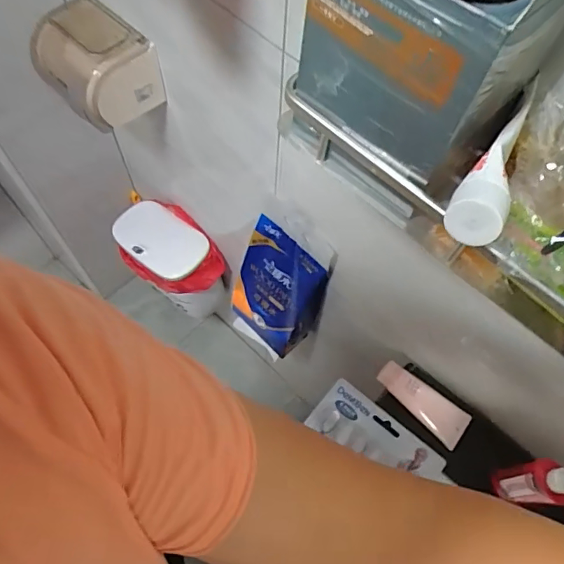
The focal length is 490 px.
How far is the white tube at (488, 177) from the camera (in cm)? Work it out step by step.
Opposite edges: (536, 75), (466, 246)
True size ≈ 11.4 cm
Size in the image = √((536 - 466)² + (246 - 75)²) = 185 px
Distance from the camera = focal length · true size / size in the image = 490 · 11.4 / 185 = 30.2 cm
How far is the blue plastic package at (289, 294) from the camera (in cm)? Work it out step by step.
Opposite edges: (289, 227), (251, 338)
True size ≈ 22.6 cm
Size in the image = √((289 - 251)² + (338 - 227)²) = 117 px
Distance from the camera = focal length · true size / size in the image = 490 · 22.6 / 117 = 94.6 cm
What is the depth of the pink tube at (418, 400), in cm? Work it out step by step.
Opposite edges: (387, 362), (462, 435)
True size ≈ 15.8 cm
Size in the image = √((462 - 387)² + (435 - 362)²) = 105 px
Distance from the camera = focal length · true size / size in the image = 490 · 15.8 / 105 = 73.7 cm
